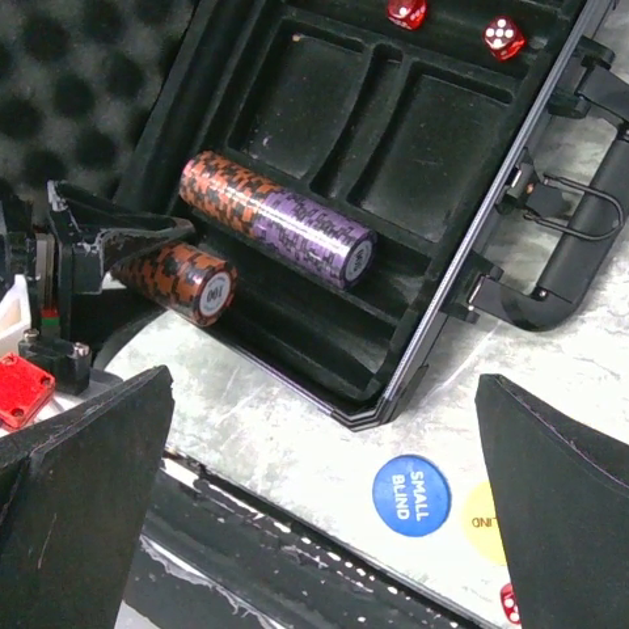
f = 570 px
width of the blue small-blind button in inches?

approximately 1.9 inches

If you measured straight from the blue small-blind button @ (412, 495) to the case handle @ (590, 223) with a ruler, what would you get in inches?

approximately 7.5 inches

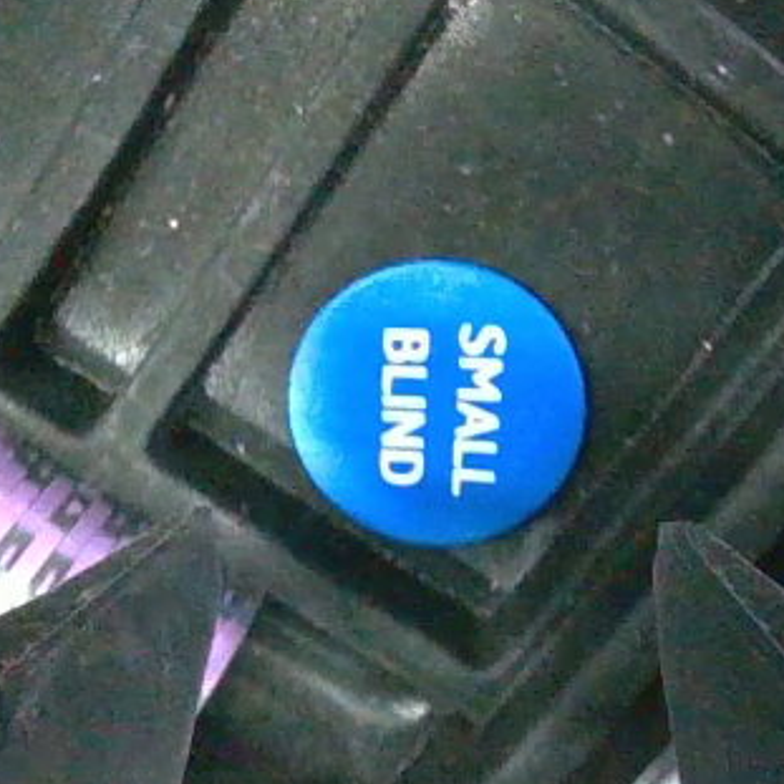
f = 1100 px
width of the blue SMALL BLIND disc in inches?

approximately 2.0 inches

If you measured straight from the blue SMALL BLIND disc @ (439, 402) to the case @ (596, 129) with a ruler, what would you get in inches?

approximately 2.0 inches

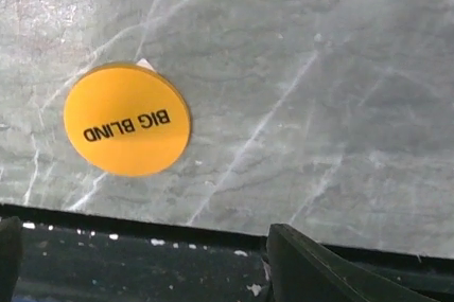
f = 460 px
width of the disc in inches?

approximately 1.9 inches

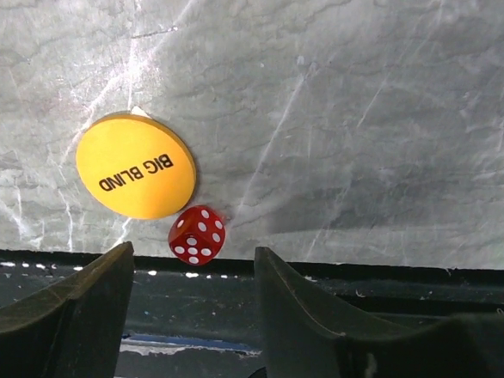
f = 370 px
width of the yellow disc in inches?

approximately 1.9 inches

